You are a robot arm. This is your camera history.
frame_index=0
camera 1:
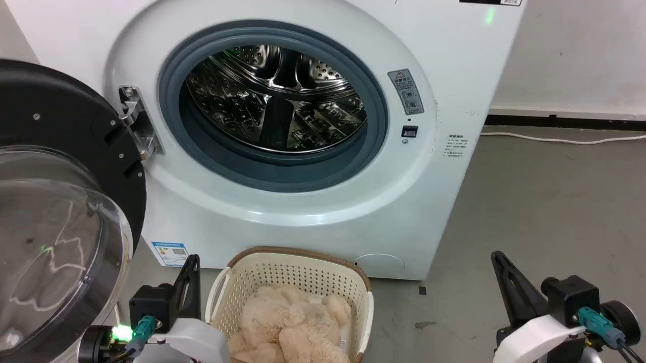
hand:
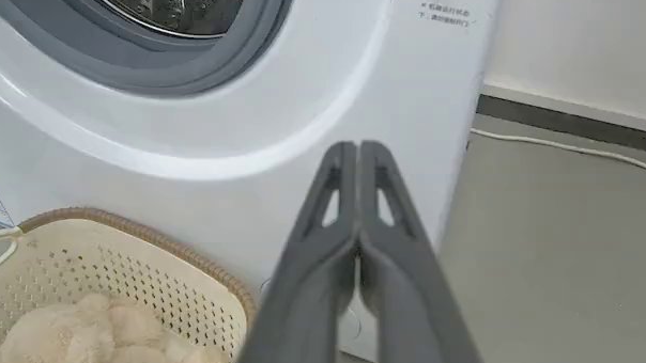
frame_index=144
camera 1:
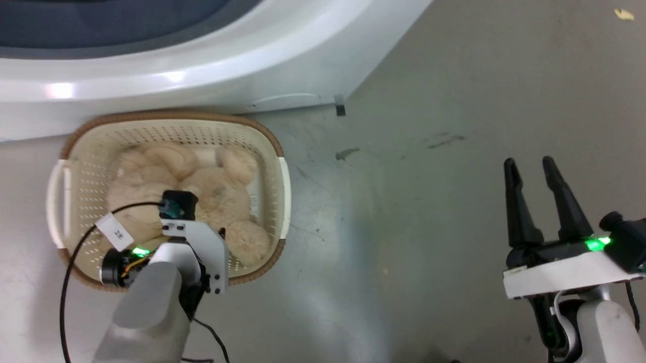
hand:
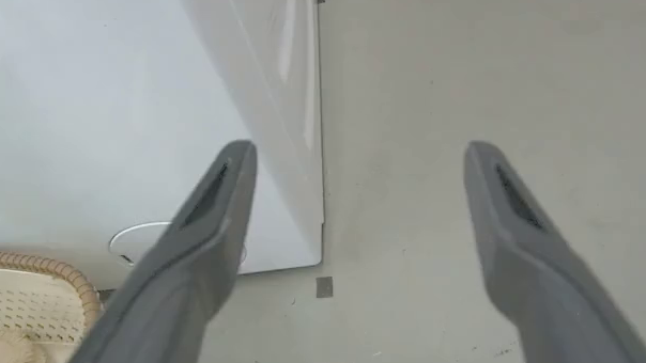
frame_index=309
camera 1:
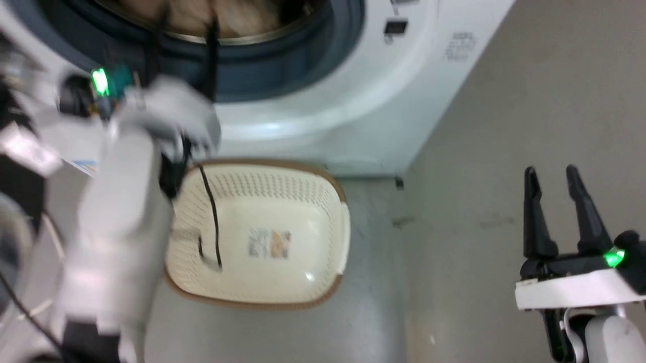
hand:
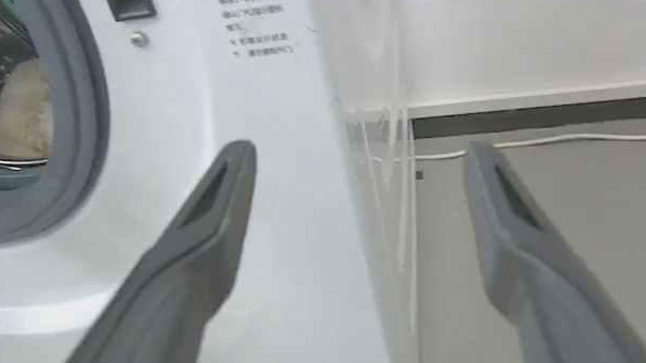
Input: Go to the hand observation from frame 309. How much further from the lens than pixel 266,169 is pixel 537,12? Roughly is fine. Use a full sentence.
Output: From the camera, pixel 537,12 is more distant than pixel 266,169 by 45cm.
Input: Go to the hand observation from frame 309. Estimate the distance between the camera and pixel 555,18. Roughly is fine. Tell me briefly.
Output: The camera sees pixel 555,18 at a depth of 74cm.
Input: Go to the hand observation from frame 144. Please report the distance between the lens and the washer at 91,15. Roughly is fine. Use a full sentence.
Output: The image puts the washer at 91,15 at a depth of 25cm.
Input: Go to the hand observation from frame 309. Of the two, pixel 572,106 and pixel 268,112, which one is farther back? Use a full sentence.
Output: Comparing pixel 572,106 with pixel 268,112, the object at greater depth is pixel 572,106.
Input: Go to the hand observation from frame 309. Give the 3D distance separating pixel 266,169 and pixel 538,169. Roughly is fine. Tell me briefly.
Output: Pixel 538,169 lies at a distance from pixel 266,169 of about 62cm.
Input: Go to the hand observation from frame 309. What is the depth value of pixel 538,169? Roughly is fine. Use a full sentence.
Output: From the look of it, pixel 538,169 is 80cm from the camera.
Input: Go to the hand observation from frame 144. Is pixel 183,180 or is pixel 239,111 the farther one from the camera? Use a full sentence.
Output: Between pixel 183,180 and pixel 239,111, the one lying at greater depth is pixel 183,180.
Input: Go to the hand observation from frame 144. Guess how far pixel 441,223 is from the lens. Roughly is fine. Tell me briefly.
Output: The range from the camera to pixel 441,223 is 53cm.
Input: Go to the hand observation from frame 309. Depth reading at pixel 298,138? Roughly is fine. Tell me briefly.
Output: The distance from the camera to pixel 298,138 is 27cm.
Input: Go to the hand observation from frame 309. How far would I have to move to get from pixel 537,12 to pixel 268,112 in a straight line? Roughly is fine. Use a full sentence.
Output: The vector from pixel 537,12 to pixel 268,112 has a length of 62cm.
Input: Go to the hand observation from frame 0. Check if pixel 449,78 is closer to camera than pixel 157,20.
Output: yes
